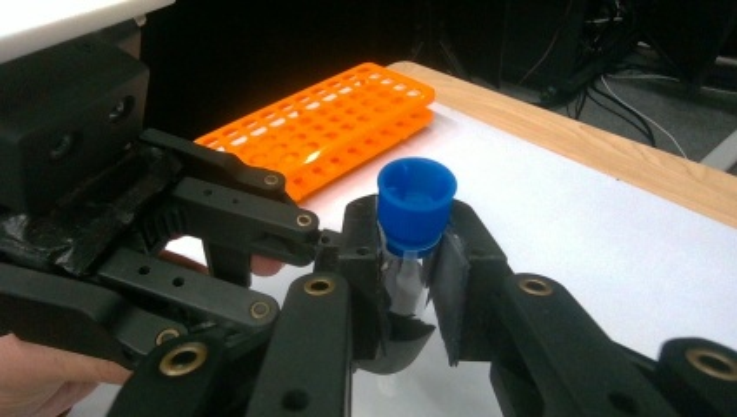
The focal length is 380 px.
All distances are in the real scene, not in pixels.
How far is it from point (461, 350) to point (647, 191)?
0.367 metres

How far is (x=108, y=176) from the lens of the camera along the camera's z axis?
12.4cm

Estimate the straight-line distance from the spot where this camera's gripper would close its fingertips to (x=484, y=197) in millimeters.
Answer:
255

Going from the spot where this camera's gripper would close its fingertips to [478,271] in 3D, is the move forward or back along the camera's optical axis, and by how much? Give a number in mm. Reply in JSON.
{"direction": "back", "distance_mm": 39}

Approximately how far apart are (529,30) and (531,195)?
127.8 cm

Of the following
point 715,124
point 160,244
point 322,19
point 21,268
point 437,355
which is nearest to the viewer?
point 21,268

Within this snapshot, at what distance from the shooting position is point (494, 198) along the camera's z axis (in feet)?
1.125

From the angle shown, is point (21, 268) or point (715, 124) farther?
point (715, 124)

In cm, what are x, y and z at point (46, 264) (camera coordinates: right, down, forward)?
(-8.6, 1.5, 10.1)

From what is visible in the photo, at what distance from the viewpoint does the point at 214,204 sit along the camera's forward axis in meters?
0.128

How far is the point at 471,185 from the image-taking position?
361mm

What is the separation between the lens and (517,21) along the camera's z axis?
4.464 ft

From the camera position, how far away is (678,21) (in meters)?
1.408

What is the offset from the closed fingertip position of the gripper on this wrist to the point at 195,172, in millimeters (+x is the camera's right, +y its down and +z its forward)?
(-74, -20, 31)

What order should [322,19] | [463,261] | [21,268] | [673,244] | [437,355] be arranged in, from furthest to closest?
[322,19] > [673,244] > [437,355] > [21,268] > [463,261]

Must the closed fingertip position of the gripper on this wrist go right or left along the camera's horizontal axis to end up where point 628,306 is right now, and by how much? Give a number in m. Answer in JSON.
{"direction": "right", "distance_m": 0.167}

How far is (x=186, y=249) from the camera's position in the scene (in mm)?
347

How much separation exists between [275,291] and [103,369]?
0.601ft

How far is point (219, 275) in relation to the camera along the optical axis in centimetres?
15.5

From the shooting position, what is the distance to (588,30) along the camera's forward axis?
1.449 meters

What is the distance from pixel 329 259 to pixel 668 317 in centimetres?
26.2

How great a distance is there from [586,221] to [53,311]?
0.338m

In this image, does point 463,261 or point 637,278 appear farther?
point 637,278

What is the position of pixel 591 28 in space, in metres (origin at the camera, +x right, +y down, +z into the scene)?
(0.869, -0.696, 1.454)

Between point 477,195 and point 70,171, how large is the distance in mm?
304

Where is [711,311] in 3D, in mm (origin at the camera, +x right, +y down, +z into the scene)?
(223, 67, 243)

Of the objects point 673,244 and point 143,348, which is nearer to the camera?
point 143,348
